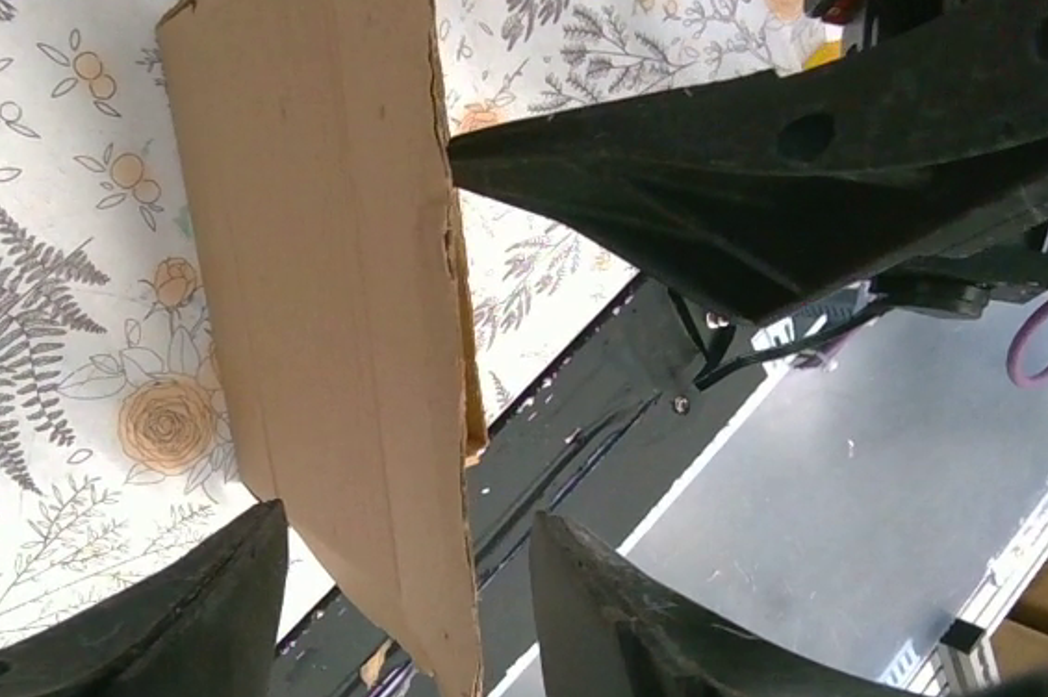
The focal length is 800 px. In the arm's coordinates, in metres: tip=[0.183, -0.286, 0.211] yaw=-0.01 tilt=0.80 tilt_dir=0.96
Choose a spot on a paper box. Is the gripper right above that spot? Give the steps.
Paper box: pixel (303, 76)
Spot straight below the gripper: (159, 373)
Error right in the picture ≈ 0.012 m
Error up in the picture ≈ 0.092 m
Picture right, in the arm's axes = (cos(yaw), sin(yaw)) = (cos(-0.01), sin(-0.01)) = (1.000, -0.010)
Picture up, in the arm's axes = (-sin(yaw), cos(yaw)) = (0.010, 1.000)
Move = error right × picture right + error up × picture up = 0.012 × (1.000, -0.010) + 0.092 × (0.010, 1.000) = (0.013, 0.092) m
Goal = tip + move = (0.183, -0.286) + (0.013, 0.092) = (0.196, -0.194) m
Length of the move = √(0.013² + 0.092²) = 0.093 m
Lined up (within 0.02 m)? 0.093 ≥ 0.02, so no
